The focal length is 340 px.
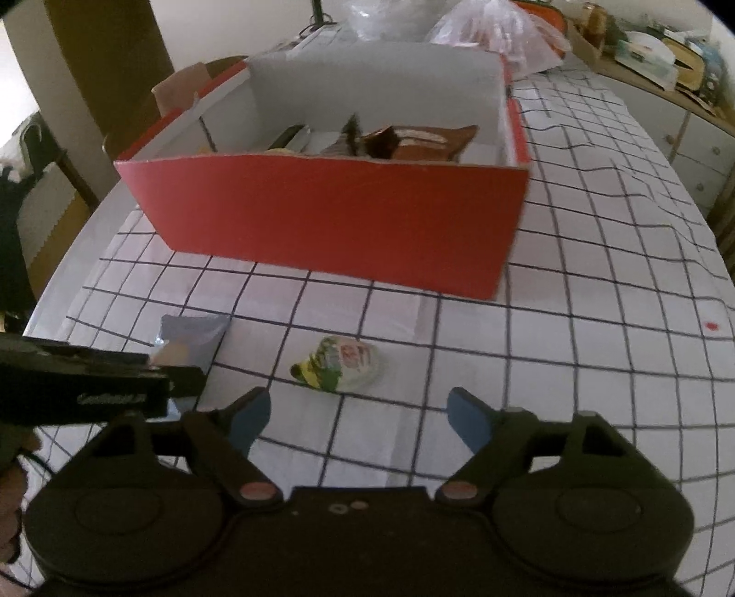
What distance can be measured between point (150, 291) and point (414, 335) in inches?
8.88

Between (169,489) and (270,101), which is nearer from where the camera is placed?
(169,489)

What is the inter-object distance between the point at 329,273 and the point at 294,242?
1.48 inches

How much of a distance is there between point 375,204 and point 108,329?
0.835ft

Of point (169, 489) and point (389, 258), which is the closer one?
point (169, 489)

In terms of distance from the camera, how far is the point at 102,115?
4.521 feet

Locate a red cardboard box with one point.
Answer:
[340, 220]

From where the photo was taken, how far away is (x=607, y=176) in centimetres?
27.1

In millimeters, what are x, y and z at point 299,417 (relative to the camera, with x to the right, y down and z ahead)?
(-36, 61, 191)

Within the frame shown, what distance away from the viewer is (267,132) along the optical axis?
14.56 inches

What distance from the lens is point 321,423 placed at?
18.8 cm

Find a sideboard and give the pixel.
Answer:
(662, 92)

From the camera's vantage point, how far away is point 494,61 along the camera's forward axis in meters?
0.233

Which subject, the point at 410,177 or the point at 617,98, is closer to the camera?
the point at 410,177

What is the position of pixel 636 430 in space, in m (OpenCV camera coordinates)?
(0.175, 0.075, 0.156)

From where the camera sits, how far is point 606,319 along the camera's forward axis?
0.199 meters

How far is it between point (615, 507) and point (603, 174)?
0.360 metres

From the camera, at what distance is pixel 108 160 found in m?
1.550

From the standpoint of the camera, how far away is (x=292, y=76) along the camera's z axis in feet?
0.992
